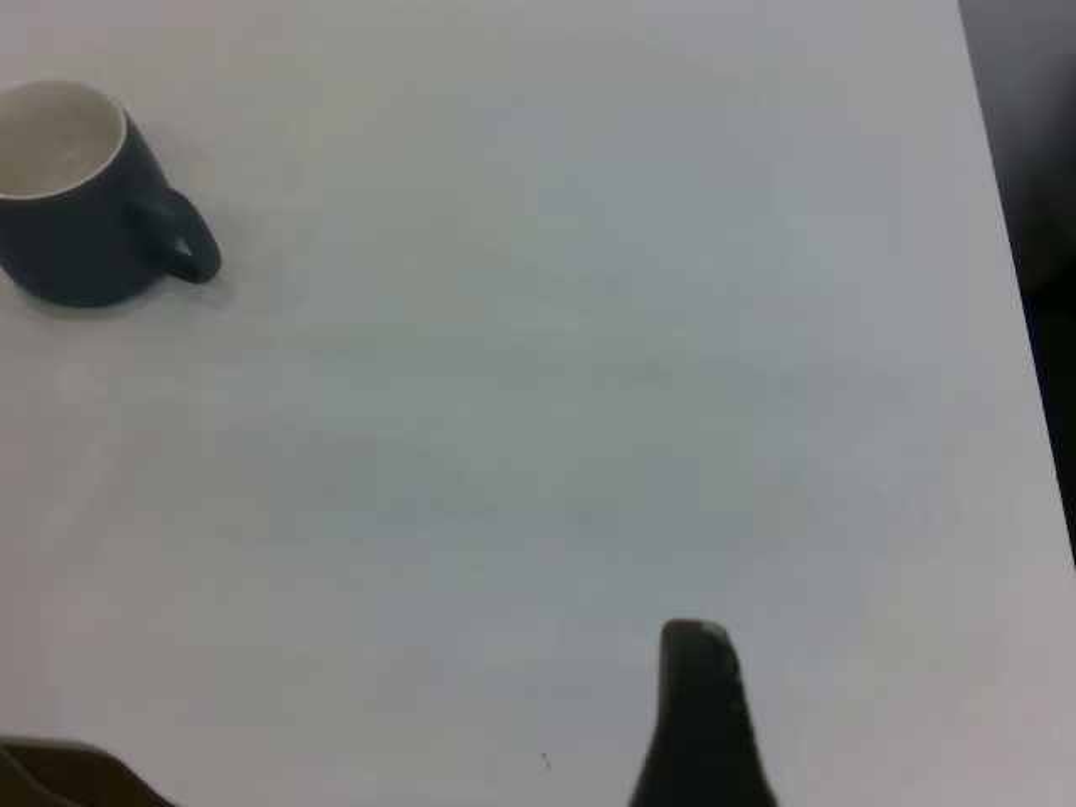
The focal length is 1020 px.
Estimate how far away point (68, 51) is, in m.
0.65
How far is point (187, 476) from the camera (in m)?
0.51
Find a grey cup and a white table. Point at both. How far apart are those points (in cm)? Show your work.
Grey cup: at (73, 199), depth ≈ 48.7 cm
White table: at (557, 421), depth ≈ 53.0 cm
Gap in the image plane ≈ 25.3 cm
Depth gap = 53.0 − 48.7 = 4.3 cm
Distance = √(gap in the image plane² + depth gap²) = √(25.3² + 4.3²) = 25.7 cm
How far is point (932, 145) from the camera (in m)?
0.62
